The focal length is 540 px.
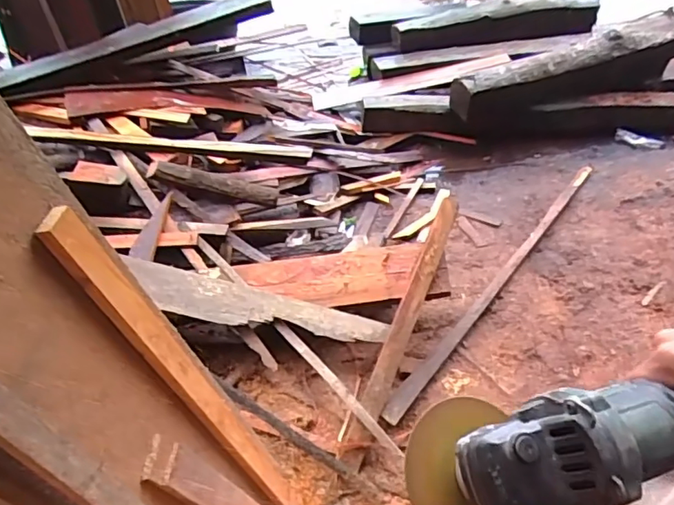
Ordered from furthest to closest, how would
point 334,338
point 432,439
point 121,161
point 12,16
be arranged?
1. point 12,16
2. point 121,161
3. point 334,338
4. point 432,439

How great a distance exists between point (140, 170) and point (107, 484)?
4.134ft

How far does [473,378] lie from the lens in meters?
1.43

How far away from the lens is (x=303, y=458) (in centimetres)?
129.1

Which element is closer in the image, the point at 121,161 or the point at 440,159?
the point at 121,161

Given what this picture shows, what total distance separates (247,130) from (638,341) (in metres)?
1.49

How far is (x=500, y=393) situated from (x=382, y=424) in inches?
12.84

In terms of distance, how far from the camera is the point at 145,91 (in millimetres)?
2008

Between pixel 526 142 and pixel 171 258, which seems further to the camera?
pixel 526 142

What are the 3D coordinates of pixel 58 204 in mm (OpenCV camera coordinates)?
(-341, -59, 663)

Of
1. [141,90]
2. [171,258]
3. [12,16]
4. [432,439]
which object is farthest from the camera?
[12,16]

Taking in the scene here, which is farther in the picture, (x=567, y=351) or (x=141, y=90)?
(x=141, y=90)

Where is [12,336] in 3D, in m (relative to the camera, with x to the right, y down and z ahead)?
(-0.353, 0.092, 0.591)

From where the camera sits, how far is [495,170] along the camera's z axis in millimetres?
2114

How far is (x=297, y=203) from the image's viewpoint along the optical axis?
1.82 metres

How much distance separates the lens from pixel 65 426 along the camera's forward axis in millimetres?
642

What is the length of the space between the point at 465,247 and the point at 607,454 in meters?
1.51

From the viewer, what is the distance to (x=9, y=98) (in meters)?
2.03

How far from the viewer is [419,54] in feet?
8.18

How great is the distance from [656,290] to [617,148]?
77.1 centimetres

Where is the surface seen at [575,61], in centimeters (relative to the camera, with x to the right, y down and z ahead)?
(92.6, -74.2, 210.4)

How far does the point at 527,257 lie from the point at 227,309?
0.94m

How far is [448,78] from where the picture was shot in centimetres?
237.2
